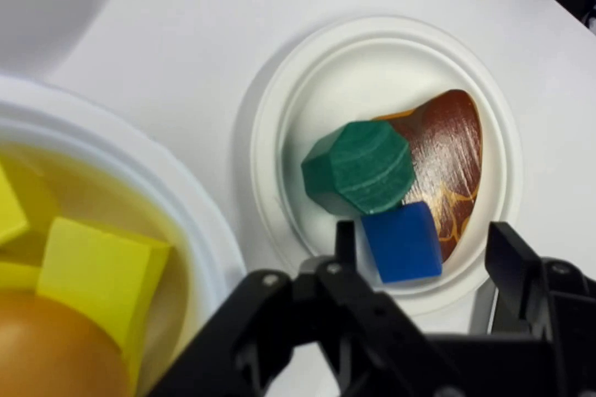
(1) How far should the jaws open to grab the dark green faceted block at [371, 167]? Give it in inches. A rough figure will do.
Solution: Around 2in across.
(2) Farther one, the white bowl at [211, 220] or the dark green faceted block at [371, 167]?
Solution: The dark green faceted block is more distant.
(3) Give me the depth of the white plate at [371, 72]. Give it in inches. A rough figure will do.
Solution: It's about 8in away.
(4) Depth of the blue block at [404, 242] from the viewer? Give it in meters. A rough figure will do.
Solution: Somewhere near 0.19m.
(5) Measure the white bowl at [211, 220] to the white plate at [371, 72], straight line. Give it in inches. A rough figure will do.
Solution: Straight line: 5in.
